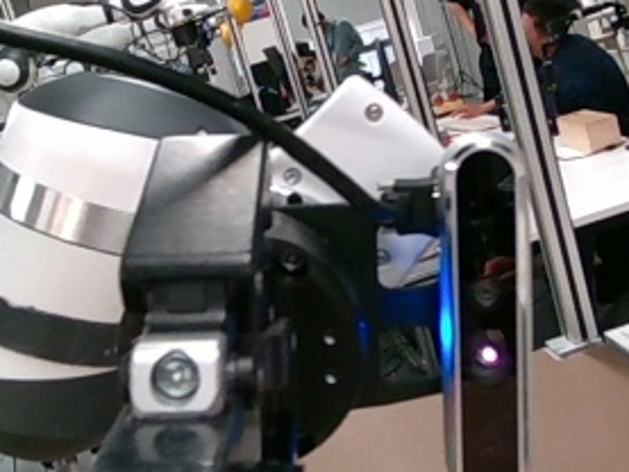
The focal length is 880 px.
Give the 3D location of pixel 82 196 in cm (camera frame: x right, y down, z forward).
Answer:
(-6.6, -1.2, 25.3)

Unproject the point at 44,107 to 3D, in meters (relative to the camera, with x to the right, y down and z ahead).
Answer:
(-0.080, -0.038, 0.258)

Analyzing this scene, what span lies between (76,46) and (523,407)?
0.148 meters

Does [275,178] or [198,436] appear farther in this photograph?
[275,178]

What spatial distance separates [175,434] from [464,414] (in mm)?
115

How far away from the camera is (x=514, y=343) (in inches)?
9.20

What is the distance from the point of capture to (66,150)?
252 millimetres

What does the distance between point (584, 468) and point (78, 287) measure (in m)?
0.825

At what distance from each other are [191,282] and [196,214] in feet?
0.056

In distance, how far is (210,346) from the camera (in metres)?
0.148

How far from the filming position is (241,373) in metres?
0.152

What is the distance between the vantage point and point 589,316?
124.6 cm

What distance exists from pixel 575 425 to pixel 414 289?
882mm

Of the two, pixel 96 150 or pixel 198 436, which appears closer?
pixel 198 436

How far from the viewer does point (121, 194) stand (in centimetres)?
25.0

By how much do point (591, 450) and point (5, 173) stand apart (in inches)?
34.25

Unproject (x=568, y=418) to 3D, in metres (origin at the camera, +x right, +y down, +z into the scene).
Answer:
(0.311, 0.223, 1.081)

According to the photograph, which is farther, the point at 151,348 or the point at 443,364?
the point at 443,364

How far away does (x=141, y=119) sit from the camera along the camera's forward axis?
9.85 inches

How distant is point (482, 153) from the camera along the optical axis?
233 mm

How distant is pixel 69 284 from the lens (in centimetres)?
26.0
